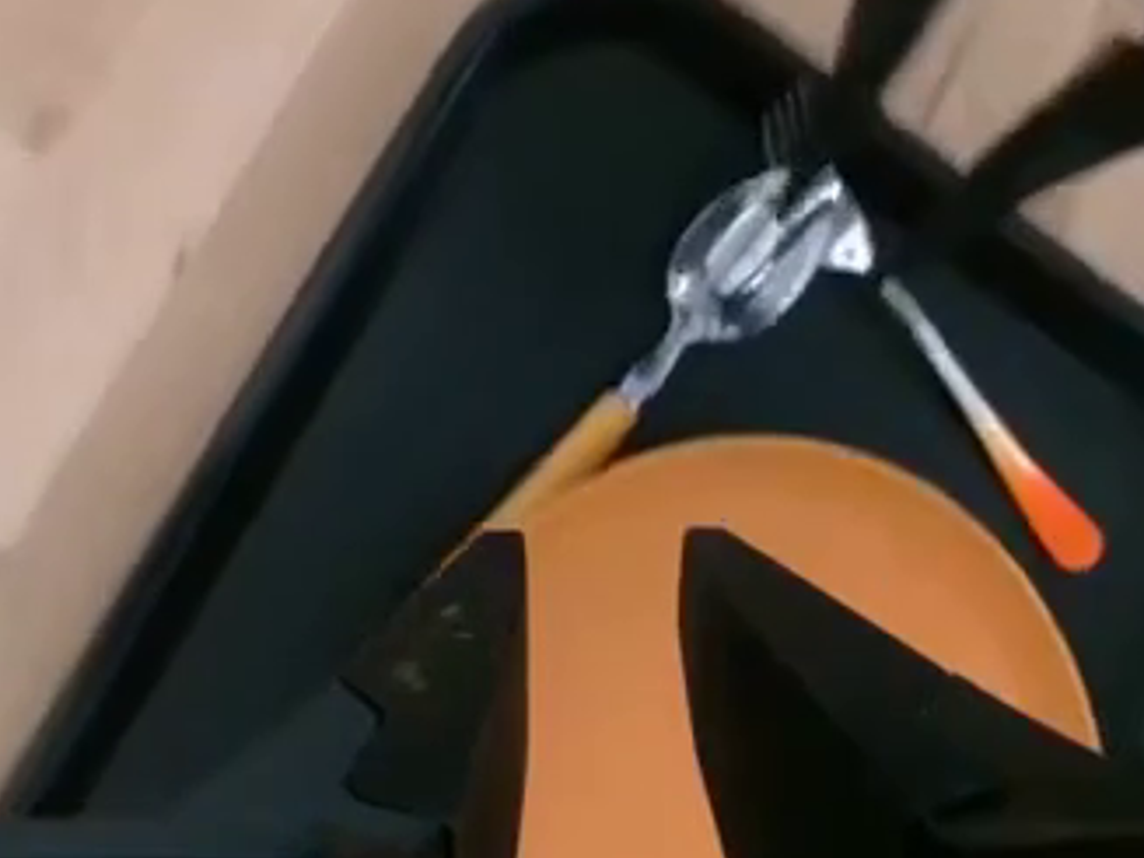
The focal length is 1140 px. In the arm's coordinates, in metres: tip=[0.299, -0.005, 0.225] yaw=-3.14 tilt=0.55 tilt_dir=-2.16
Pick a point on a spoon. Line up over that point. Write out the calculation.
Spoon: at (680, 323)
Going straight down, the gripper lands at: (286, 522)
Error right in the image: about 0.123 m
Error up in the image: about 0.062 m
Image right, in the arm's axes = (cos(yaw), sin(yaw)) = (cos(-3.14), sin(-3.14)) = (-1.000, -0.002)
Image up, in the arm's axes = (-sin(yaw), cos(yaw)) = (0.002, -1.000)
Move = error right * image right + error up * image up = 0.123 * (-1.000, -0.002) + 0.062 * (0.002, -1.000) = (-0.123, -0.062) m
New position = tip + move = (0.299, -0.005) + (-0.123, -0.062) = (0.176, -0.067) m
Distance to move = sqrt((-0.123)^2 + (-0.062)^2) = 0.138 m
Lined up before moving (within 0.02 m)? 0.138 >= 0.02, so no
